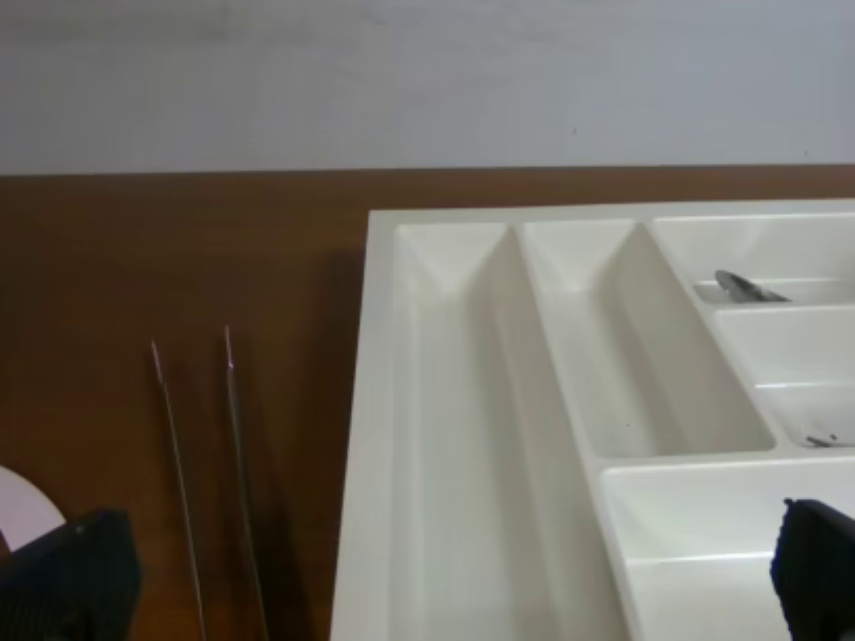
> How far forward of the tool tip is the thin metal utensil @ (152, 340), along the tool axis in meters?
Something like 0.276 meters.
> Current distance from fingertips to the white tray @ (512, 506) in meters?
0.215 meters away.
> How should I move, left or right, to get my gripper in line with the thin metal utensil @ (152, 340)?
Left for the thin metal utensil @ (152, 340).
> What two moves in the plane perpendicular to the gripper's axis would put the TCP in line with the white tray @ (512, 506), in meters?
Shift 0.023 meters to the right and 0.143 meters down.
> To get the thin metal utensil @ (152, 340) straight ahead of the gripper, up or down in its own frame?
Move down.
